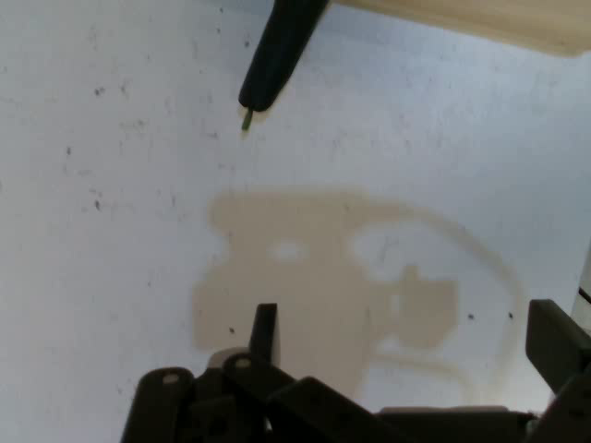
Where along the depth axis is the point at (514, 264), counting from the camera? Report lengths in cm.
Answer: 32.5 centimeters
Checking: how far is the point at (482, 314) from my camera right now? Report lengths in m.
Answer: 0.332 meters
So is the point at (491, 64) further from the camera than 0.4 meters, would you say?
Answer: No
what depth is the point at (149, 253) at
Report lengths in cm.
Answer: 34.3 centimeters
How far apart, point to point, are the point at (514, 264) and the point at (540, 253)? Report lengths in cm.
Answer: 1.5 centimeters
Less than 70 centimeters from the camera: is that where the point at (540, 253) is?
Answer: Yes
